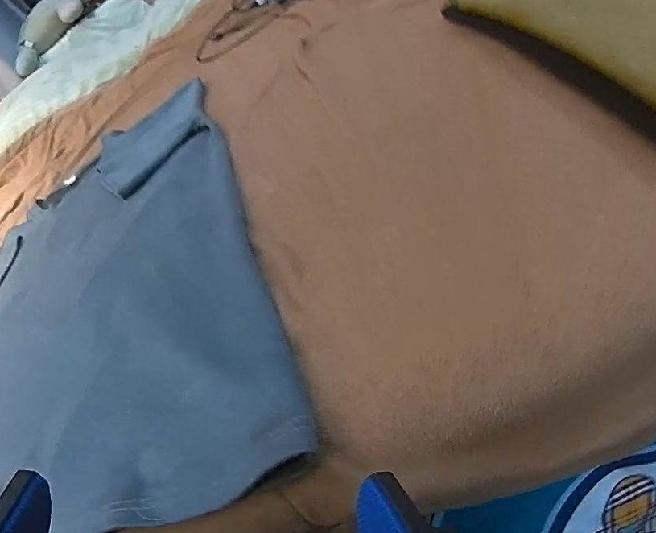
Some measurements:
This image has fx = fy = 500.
<question>The spot at pixel (x=519, y=429) or the spot at pixel (x=558, y=518), which one's closer? Return JSON.</question>
<answer>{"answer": "spot at pixel (x=519, y=429)"}</answer>
<question>Taking depth into account, what's the distance between the spot at pixel (x=132, y=43) and the spot at pixel (x=519, y=429)? [cm] Return JSON.</question>
<answer>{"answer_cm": 120.3}</answer>
<question>Work out whether the spot at pixel (x=405, y=461) or the spot at pixel (x=132, y=43) is the more distant one. Return JSON.</question>
<answer>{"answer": "spot at pixel (x=132, y=43)"}</answer>
